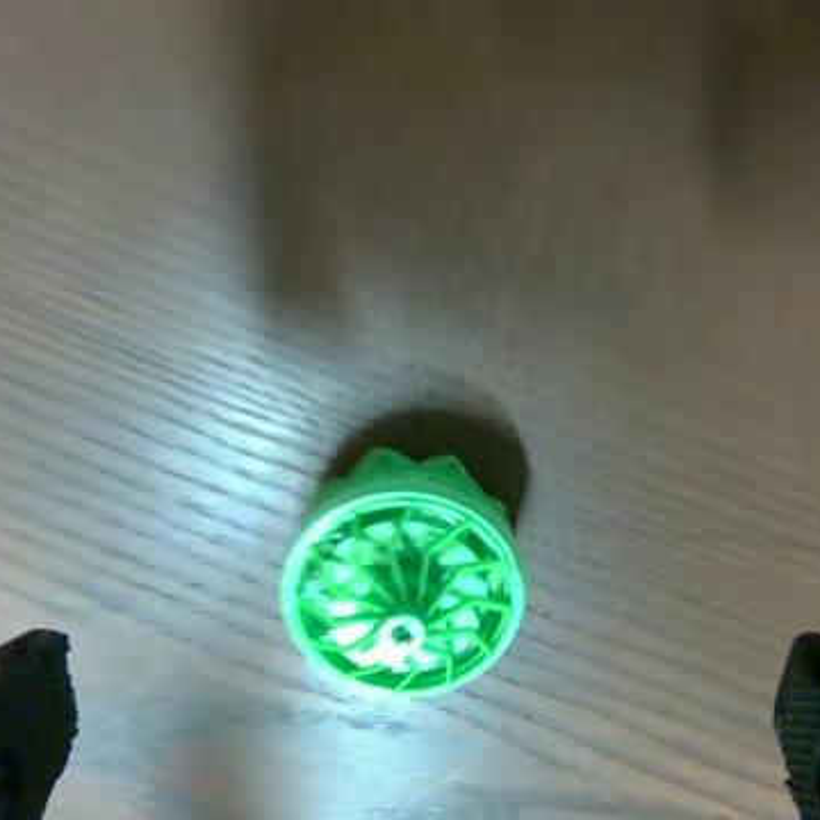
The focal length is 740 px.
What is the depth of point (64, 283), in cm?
15.6
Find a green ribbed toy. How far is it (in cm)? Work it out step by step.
Location: (404, 586)
Edge pixels: (403, 454), (403, 695)
Size in pixels = 695 - 454 = 241 px
Real size ≈ 5.3 cm
Distance from the camera = focal length × real size / size in pixels = 740 × 5.3 / 241 = 16.3 cm
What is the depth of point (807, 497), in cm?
17.4
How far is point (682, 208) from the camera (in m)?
0.151
